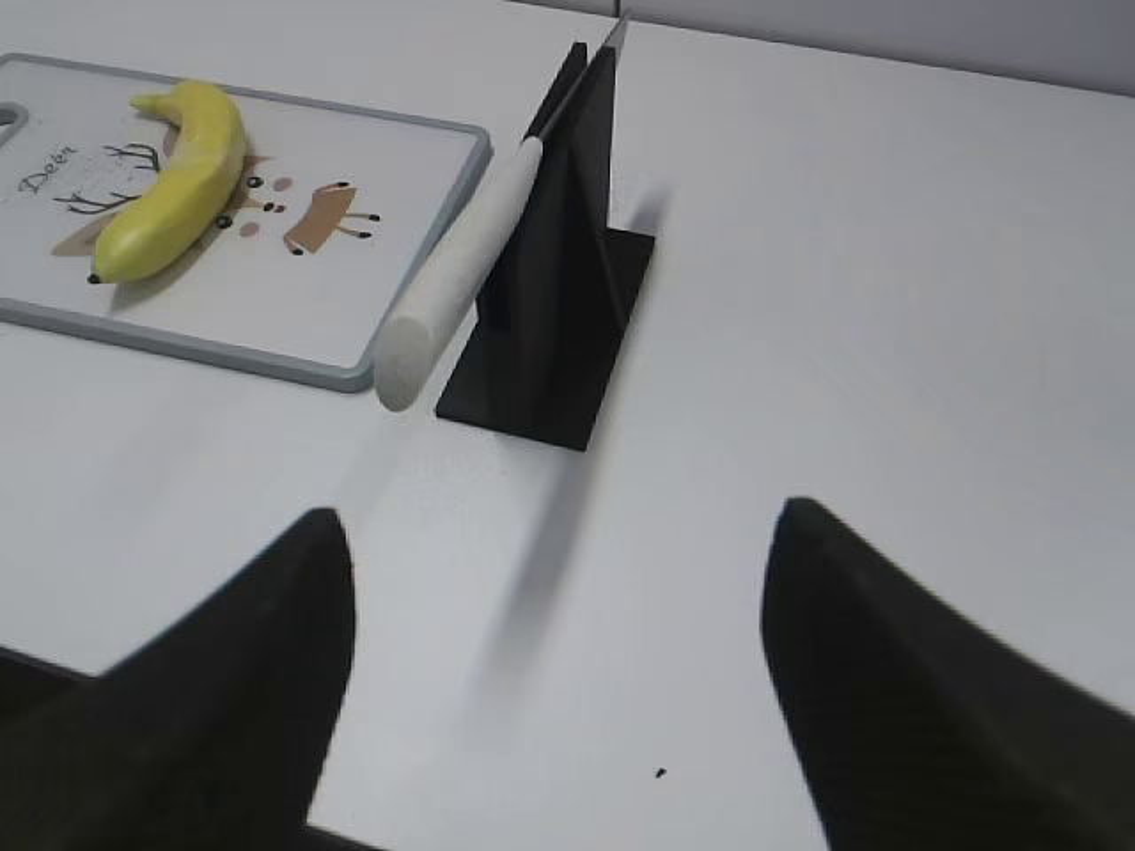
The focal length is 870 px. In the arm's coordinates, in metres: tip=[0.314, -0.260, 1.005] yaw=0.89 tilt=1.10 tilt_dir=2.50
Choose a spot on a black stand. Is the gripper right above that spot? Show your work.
Black stand: pixel (548, 328)
Spot straight below the gripper: below the image
Error right in the image ≈ -0.015 m
Error up in the image ≈ 0.226 m
Image right, in the arm's axes = (cos(yaw), sin(yaw)) = (cos(0.89), sin(0.89)) = (0.629, 0.777)
Image up, in the arm's axes = (-sin(yaw), cos(yaw)) = (-0.777, 0.629)
Move = error right × image right + error up × image up = -0.015 × (0.629, 0.777) + 0.226 × (-0.777, 0.629) = (-0.185, 0.130) m
Target = tip + move = (0.314, -0.260) + (-0.185, 0.130) = (0.129, -0.130) m
Distance to move = √((-0.185)² + 0.130²) = 0.226 m
Lined up (within 0.02 m)? 0.226 ≥ 0.02, so no
